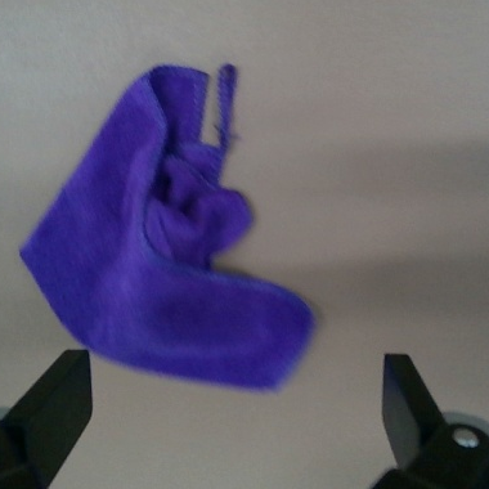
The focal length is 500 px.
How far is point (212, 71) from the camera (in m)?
0.285
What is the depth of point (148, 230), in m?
0.262
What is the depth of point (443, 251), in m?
0.299
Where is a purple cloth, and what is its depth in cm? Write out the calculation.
Position in the image: (119, 254)
Edge pixels: (112, 112), (195, 378)
Span in the image = √((195 - 112)² + (378 - 112)²) = 279 px
True span ≈ 16.8 cm
Distance from the camera = focal length × true span / span in the image = 500 × 16.8 / 279 = 30.1 cm
